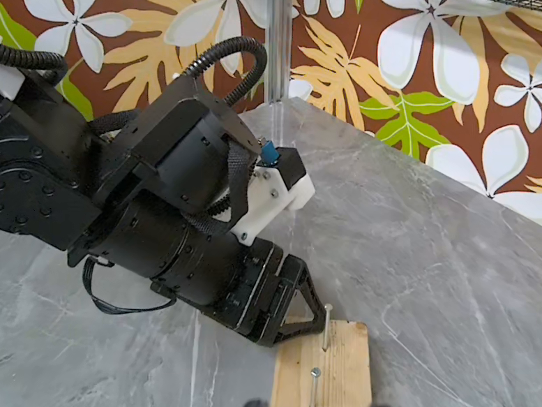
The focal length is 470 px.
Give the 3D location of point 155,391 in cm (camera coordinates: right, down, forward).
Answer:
(-9.6, 14.8, 42.8)

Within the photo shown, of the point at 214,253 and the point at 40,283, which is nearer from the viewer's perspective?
the point at 214,253

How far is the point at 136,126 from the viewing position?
0.32 m

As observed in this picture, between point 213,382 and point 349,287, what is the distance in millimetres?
176

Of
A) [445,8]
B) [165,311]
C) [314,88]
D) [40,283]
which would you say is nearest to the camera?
[165,311]

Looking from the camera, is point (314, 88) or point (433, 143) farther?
point (314, 88)

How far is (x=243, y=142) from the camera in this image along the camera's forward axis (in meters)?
0.31

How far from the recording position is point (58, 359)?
0.46 metres

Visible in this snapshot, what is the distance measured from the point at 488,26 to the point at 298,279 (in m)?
0.45

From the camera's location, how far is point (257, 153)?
0.32m

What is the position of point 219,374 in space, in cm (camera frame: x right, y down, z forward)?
(-4.3, 14.0, 43.9)

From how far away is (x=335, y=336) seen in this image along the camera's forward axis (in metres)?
0.42

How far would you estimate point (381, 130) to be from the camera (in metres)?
0.81

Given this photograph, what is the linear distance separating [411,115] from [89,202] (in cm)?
58.5

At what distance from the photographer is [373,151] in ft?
2.51

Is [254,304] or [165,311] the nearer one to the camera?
[254,304]

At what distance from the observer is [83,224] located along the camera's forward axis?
0.961 feet

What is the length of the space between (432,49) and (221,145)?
499 millimetres

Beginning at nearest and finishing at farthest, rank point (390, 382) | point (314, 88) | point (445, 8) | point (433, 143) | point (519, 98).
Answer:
point (390, 382) < point (519, 98) < point (445, 8) < point (433, 143) < point (314, 88)

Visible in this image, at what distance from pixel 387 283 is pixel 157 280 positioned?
28.2 cm

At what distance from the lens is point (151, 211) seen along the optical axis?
1.052ft

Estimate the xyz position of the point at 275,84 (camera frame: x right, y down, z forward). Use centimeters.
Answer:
(1.3, -22.9, 94.8)

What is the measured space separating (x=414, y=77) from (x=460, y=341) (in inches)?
16.00
